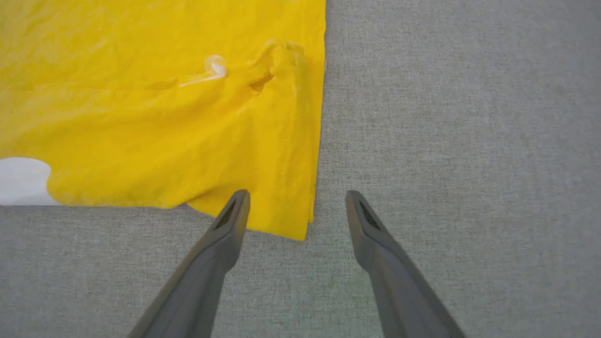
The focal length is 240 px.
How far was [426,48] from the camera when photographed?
6.73 inches

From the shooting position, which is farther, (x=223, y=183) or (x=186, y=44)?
(x=186, y=44)

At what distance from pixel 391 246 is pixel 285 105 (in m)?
0.097

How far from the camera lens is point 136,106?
14.7cm

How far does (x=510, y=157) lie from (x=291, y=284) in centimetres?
15.4

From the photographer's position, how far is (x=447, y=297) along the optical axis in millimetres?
125

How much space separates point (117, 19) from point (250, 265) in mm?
194

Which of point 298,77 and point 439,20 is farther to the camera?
point 439,20

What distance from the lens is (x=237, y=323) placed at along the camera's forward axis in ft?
0.383

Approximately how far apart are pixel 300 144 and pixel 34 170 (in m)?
0.156

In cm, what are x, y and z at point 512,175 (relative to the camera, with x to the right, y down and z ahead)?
(13.0, 0.4, 14.4)

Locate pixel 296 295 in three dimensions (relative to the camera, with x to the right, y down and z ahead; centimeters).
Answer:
(-0.2, 6.6, 12.1)

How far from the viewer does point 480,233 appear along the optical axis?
0.134 meters

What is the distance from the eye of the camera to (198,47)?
163mm

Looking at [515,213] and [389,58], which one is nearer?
[515,213]

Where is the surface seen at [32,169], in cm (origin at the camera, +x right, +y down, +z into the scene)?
(-15.6, 0.0, 13.4)

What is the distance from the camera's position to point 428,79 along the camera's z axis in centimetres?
16.2

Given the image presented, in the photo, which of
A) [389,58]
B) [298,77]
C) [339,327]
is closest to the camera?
[339,327]

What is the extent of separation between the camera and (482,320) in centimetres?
12.2

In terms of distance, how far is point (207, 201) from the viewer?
136mm

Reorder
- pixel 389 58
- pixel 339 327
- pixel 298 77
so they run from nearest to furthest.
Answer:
pixel 339 327 < pixel 298 77 < pixel 389 58

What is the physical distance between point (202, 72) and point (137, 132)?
0.055m

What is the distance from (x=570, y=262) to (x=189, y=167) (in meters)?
0.230
